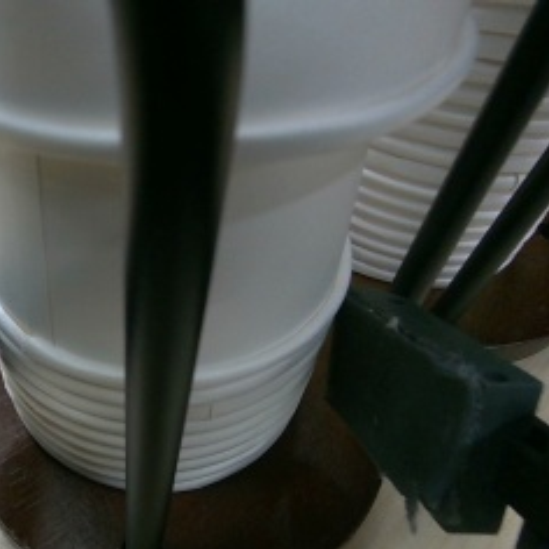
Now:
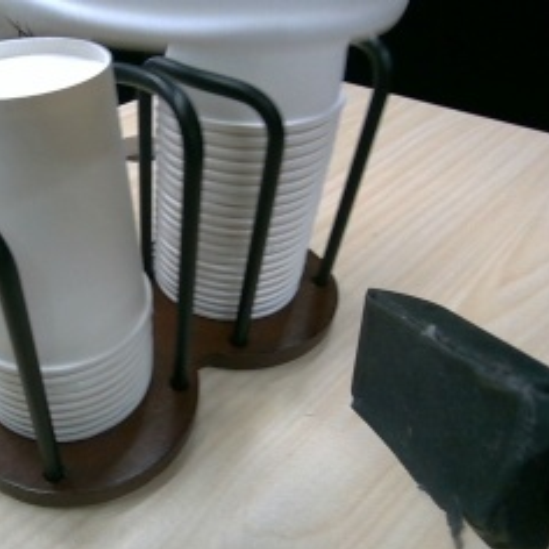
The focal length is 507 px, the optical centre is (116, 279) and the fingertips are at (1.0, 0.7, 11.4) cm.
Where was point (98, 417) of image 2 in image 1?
[229, 457]
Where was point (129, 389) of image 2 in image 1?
[283, 414]
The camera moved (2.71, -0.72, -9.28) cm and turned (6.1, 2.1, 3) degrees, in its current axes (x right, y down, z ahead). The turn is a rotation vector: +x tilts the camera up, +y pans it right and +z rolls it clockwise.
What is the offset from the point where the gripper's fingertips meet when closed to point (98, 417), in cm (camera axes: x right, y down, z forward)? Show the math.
In image 1: (229, 457)
Lens distortion: small
With the camera's turn undone = (229, 457) rotated by (-6.1, -2.1, -3) degrees = (225, 512)
Parallax in x = 225 - 98 = 127 px
Pixels from centre = 225 - 116 = 109 px
Depth = (focal length × move right - pixels from centre × move ahead) / parallax = (507 × 2.71 - 109 × (-9.28)) / 127 = (1373.97 - (-1011.52)) / 127 = 2385.49 / 127 = 18.8 cm
Right of the camera = (x - centre x) × depth / focal length = (98 - 116) × 18.8 / 507 = -0.7 cm
Down from the camera = (y - centre y) × depth / focal length = (417 - 279) × 18.8 / 507 = 5.1 cm
From the fingertips = (right, down, depth) - fingertips = (-0.7, 5.1, 18.8) - (1.0, 0.7, 11.4) = (-1.7, 4.4, 7.4) cm
If I closed now, would that point be between the fingertips? no
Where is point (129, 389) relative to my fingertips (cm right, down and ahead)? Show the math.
In image 1: (283, 414)
Lens distortion: small
With the camera's turn undone = (283, 414) rotated by (-6.1, -2.1, -3) degrees = (276, 463)
Parallax in x = 276 - 129 = 147 px
Pixels from centre = 276 - 116 = 160 px
Depth = (focal length × move right - pixels from centre × move ahead) / parallax = (507 × 2.71 - 160 × (-9.28)) / 147 = (1373.97 - (-1484.8)) / 147 = 2858.77 / 147 = 19.4 cm
Right of the camera = (x - centre x) × depth / focal length = (129 - 116) × 19.4 / 507 = 0.5 cm
Down from the camera = (y - centre y) × depth / focal length = (389 - 279) × 19.4 / 507 = 4.2 cm
From the fingertips = (right, down, depth) - fingertips = (0.5, 4.2, 19.4) - (1.0, 0.7, 11.4) = (-0.5, 3.5, 8.0) cm
If I closed now, would that point be between the fingertips? no
